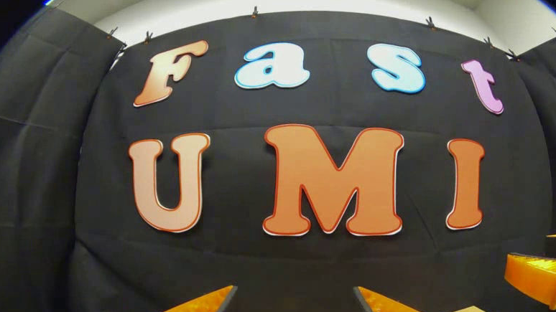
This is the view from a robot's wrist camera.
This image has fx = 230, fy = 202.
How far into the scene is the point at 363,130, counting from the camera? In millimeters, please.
512 millimeters.
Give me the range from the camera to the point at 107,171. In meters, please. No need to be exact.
0.62 meters.
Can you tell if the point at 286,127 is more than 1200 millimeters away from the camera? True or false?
False.
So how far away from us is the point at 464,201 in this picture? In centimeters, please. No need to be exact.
45 centimeters.
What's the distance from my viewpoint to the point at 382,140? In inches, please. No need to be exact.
20 inches.
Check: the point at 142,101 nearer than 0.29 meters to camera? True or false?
False.
